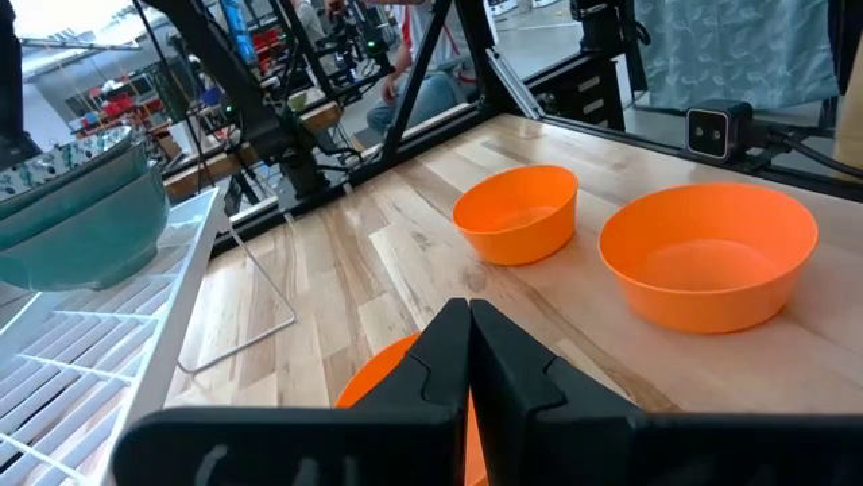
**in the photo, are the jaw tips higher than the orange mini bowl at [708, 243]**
no

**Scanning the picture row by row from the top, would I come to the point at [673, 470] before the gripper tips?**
no

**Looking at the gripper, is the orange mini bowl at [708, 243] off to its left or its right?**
right

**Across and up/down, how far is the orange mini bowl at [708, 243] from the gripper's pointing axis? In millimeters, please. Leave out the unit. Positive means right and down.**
[195, 54]

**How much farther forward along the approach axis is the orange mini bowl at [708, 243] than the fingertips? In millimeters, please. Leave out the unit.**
212

